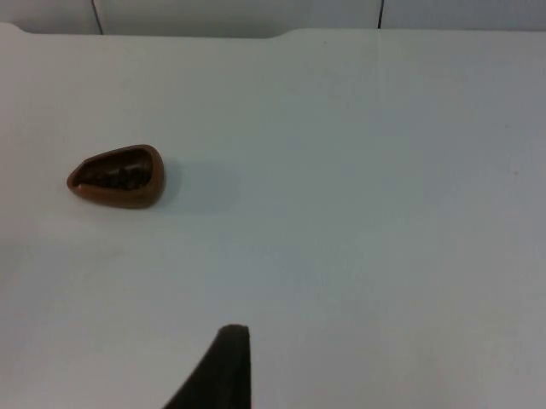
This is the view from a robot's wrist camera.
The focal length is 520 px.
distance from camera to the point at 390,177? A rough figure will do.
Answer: From the lens, the point at 390,177 is about 53 cm away.
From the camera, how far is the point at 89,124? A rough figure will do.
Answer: The camera is separated from the point at 89,124 by 60 cm.
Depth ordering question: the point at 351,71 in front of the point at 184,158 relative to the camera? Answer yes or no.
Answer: No.
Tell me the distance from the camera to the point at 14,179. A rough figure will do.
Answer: The camera sees the point at 14,179 at a depth of 55 cm.
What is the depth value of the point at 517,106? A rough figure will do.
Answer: From where the picture was taken, the point at 517,106 is about 60 cm away.
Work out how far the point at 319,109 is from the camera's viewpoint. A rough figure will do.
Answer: By my estimate, the point at 319,109 is 61 cm from the camera.
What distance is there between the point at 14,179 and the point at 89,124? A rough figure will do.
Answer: The actual distance between the point at 14,179 and the point at 89,124 is close to 10 cm.
